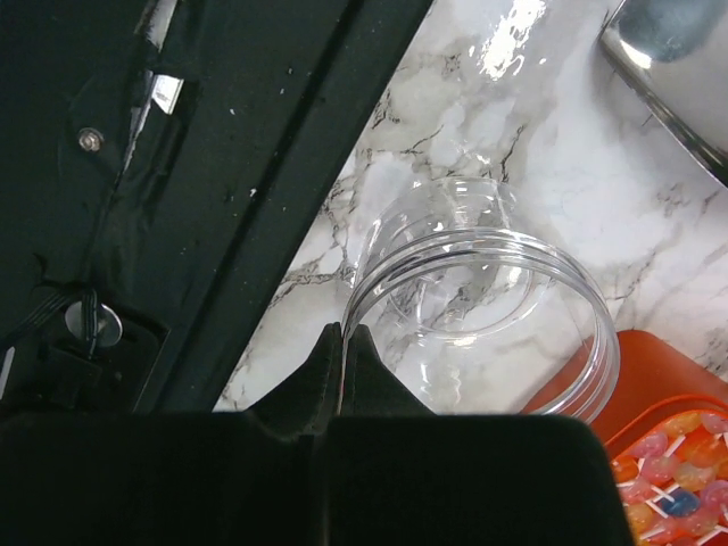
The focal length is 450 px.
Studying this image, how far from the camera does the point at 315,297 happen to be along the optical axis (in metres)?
0.237

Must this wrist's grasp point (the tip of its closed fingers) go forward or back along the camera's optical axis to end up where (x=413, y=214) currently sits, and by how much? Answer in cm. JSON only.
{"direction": "forward", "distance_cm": 6.2}

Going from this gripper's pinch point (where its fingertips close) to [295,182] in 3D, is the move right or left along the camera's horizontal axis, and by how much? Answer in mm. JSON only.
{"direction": "left", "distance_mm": 28}

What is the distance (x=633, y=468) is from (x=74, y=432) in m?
0.326

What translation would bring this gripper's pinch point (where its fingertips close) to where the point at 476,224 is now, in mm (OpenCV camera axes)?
(56, -43, 57)

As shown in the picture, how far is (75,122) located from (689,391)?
0.300 meters

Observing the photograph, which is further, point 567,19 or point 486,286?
point 486,286

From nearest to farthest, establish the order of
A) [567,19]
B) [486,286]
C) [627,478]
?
[567,19] < [486,286] < [627,478]

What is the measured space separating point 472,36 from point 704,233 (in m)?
0.148

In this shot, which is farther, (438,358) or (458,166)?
(438,358)

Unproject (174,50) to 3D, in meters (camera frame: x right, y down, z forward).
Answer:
(-0.081, -0.094, 0.185)

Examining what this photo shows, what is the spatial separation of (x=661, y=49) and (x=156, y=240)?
0.243 metres

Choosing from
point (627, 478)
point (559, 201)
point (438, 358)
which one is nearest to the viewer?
point (559, 201)

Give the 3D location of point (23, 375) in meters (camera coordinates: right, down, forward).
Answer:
(-0.200, 0.058, 0.257)

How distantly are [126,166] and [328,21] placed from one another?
0.113 m

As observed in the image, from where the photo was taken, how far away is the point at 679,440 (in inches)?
10.46

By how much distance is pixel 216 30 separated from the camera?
0.182 m

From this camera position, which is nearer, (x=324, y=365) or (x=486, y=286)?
(x=324, y=365)

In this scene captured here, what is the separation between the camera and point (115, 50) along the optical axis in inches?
7.26

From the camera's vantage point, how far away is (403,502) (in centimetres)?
3.0

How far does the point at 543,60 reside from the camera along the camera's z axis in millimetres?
184

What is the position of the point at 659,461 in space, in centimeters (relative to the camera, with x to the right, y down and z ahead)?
(18.1, 11.5, 27.3)

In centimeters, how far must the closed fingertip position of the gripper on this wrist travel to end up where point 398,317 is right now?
9.5

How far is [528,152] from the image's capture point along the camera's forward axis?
0.201m

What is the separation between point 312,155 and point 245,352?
11.9cm

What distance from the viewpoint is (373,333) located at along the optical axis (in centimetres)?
24.6

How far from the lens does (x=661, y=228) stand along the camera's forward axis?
21.4cm
